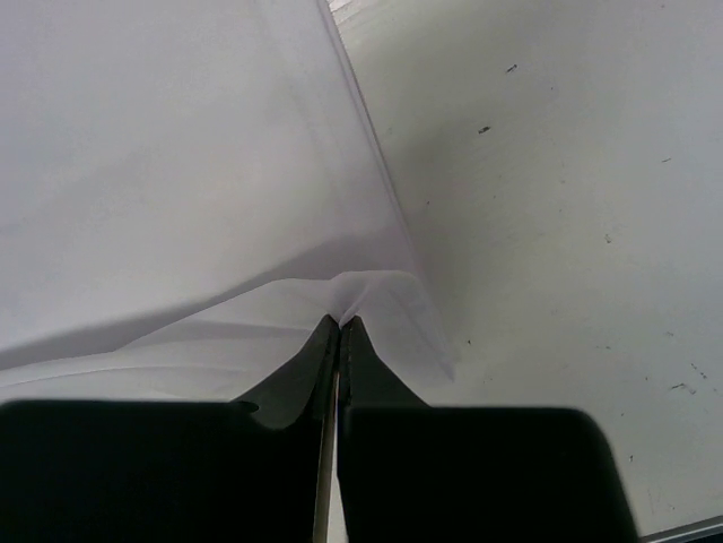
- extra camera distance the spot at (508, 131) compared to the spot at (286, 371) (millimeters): 69
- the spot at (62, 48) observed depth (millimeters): 148
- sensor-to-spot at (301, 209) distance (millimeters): 177
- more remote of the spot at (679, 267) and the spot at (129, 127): spot at (679, 267)
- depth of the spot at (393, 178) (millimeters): 172
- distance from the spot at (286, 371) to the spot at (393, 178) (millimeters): 101
